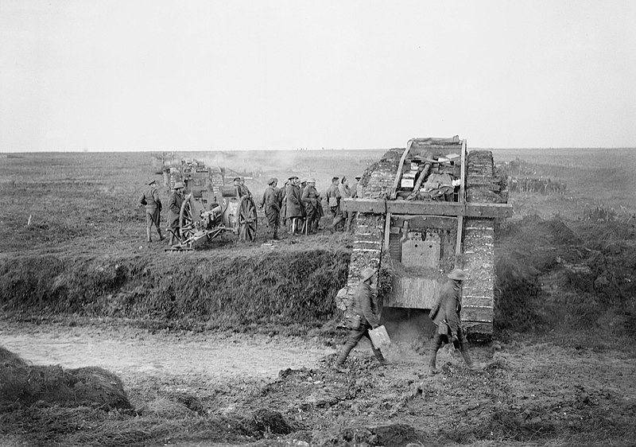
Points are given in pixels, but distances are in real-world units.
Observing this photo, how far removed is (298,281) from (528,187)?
2117cm

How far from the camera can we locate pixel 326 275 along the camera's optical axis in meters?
12.4

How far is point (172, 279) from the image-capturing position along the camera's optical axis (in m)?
13.0

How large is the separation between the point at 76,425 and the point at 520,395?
5186mm

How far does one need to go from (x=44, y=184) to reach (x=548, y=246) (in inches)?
930

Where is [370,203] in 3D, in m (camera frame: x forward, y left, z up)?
(11.59, -0.92, 0.36)

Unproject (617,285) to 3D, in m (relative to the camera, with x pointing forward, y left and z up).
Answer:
(12.14, -5.53, -1.14)

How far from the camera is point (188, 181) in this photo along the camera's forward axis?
772 inches

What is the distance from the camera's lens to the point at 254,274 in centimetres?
1277

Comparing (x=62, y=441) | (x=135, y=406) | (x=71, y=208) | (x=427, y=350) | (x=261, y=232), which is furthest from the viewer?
(x=71, y=208)

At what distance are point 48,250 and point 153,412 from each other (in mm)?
8381

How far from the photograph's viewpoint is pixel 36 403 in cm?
714

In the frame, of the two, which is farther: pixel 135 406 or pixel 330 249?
pixel 330 249

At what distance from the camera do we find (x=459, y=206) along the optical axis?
1122cm

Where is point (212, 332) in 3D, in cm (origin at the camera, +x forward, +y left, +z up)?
(1195, 192, -199)

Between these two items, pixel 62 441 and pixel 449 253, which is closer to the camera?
pixel 62 441

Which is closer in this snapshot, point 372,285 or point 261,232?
point 372,285

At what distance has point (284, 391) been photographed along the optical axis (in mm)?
8609

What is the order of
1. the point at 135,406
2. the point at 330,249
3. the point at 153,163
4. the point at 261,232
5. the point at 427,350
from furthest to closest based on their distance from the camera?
the point at 153,163, the point at 261,232, the point at 330,249, the point at 427,350, the point at 135,406

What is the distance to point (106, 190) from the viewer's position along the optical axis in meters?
31.1

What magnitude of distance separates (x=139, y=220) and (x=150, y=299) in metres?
9.04

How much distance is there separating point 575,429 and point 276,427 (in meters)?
3.21

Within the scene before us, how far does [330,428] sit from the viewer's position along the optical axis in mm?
7109
